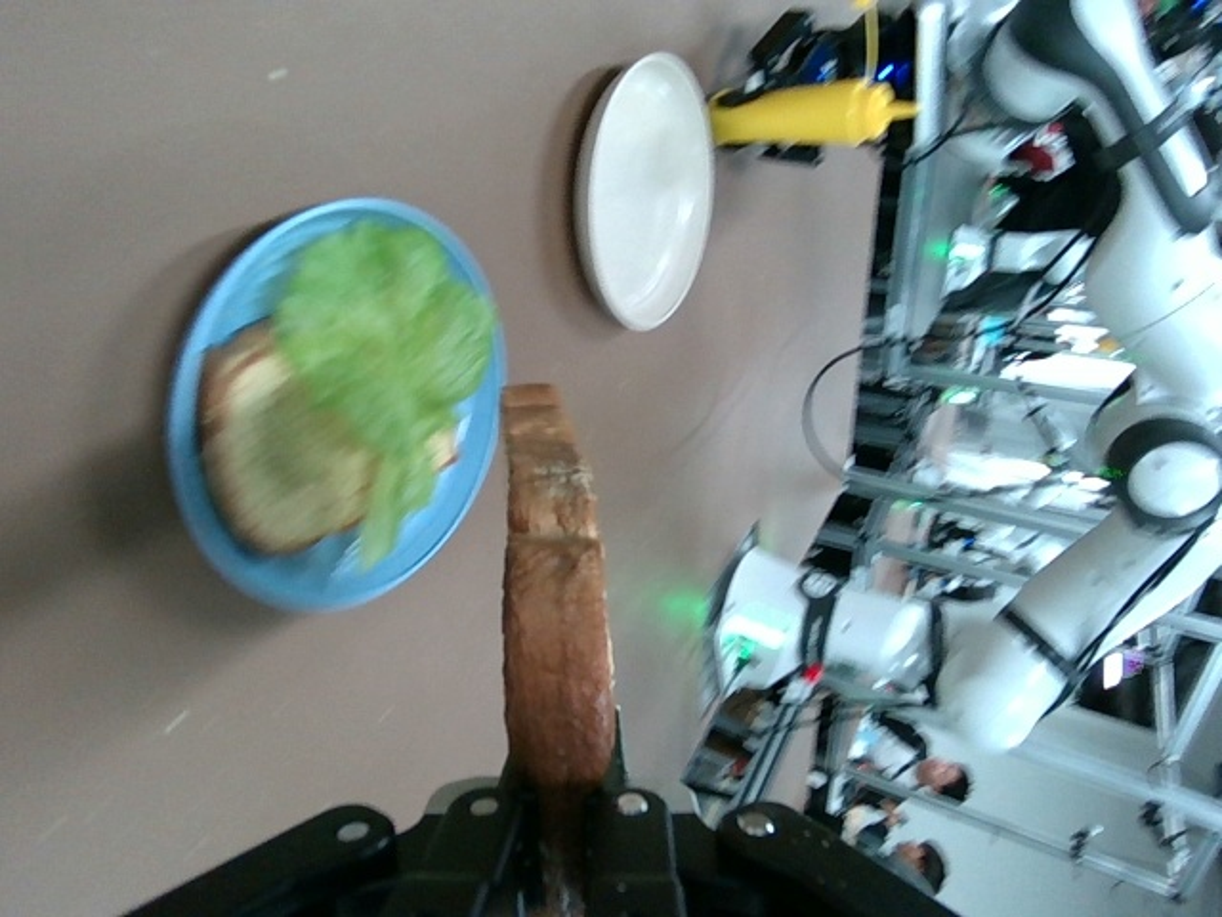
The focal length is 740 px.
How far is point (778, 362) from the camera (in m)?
0.939
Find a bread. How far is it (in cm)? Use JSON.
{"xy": [287, 469], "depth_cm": 33.1}
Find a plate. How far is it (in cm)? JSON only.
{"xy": [642, 195], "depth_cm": 56.0}
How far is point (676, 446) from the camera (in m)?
0.747
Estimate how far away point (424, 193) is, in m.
0.404
